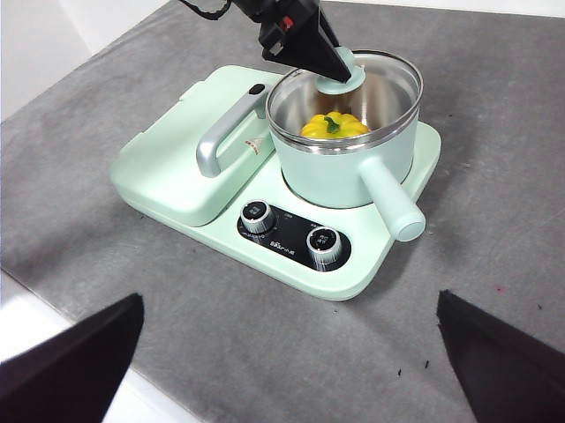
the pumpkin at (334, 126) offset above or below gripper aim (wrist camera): up 0.3 inches
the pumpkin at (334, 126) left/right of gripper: right
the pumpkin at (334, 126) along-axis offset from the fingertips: 11.5 inches
